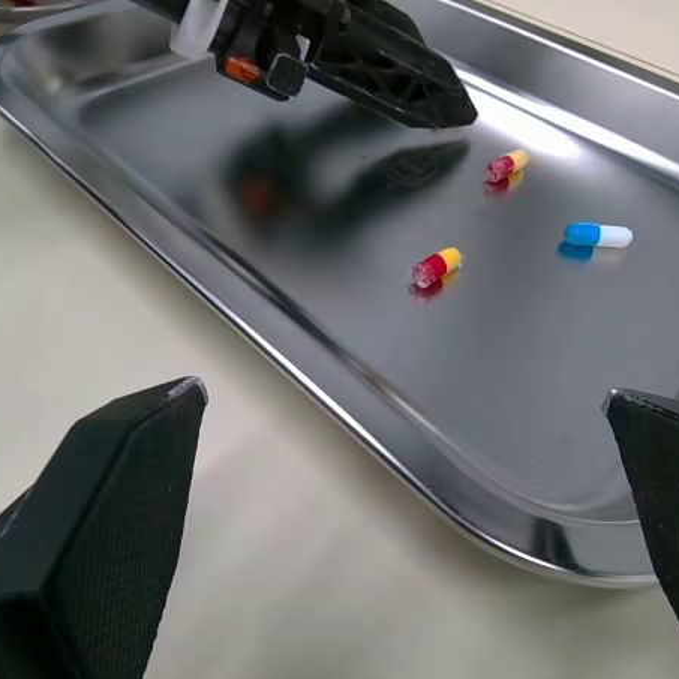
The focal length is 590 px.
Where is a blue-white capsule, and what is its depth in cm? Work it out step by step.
Position in the image: (580, 233)
Edge pixels: (565, 232), (631, 239)
Apparent size = sqrt((631 - 565)^2 + (239 - 232)^2) = 66 px
Real size: about 2.4 cm
Distance = focal length * real size / apparent size = 590 * 2.4 / 66 = 21.5 cm
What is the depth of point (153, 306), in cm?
17.7
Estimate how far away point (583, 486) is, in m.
0.144
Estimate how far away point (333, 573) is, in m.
0.129
